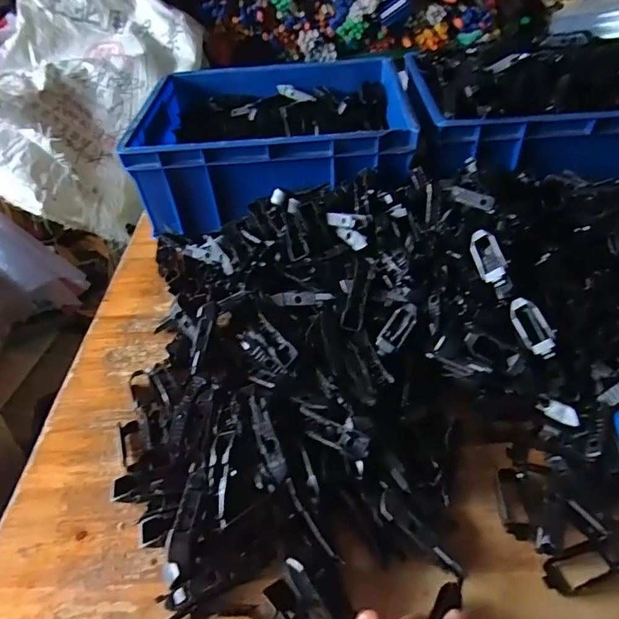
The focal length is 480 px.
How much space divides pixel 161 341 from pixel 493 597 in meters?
0.36

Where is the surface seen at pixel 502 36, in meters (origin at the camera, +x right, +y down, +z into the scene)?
(0.703, -0.996, 1.756)

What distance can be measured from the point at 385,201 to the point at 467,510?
0.939ft

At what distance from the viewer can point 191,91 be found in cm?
71.7

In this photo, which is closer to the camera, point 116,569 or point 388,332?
point 116,569

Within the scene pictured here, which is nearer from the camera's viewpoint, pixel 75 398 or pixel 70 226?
pixel 75 398

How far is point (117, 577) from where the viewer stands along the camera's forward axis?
328 mm

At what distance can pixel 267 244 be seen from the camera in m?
0.49

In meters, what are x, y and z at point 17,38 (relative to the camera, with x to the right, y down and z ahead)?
(-0.864, -0.804, 1.426)

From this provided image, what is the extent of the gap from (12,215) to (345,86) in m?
1.05

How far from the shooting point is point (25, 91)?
1.26m

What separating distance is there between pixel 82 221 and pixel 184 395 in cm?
108.1

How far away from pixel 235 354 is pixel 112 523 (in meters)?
0.17

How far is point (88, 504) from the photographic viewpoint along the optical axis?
1.217 ft

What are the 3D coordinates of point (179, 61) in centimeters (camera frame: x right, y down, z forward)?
(-41.7, -79.4, 154.2)

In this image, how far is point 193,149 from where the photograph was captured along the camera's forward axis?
53.6 cm

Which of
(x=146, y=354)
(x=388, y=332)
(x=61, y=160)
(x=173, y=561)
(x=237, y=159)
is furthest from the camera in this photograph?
(x=61, y=160)

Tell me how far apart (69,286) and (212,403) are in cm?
111.0

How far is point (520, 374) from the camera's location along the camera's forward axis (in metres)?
0.37

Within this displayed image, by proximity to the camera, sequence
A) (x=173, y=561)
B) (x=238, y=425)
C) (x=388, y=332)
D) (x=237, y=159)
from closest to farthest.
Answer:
(x=173, y=561), (x=238, y=425), (x=388, y=332), (x=237, y=159)

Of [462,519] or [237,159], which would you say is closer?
[462,519]

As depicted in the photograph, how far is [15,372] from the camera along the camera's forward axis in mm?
1403

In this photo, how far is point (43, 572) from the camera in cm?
33.7
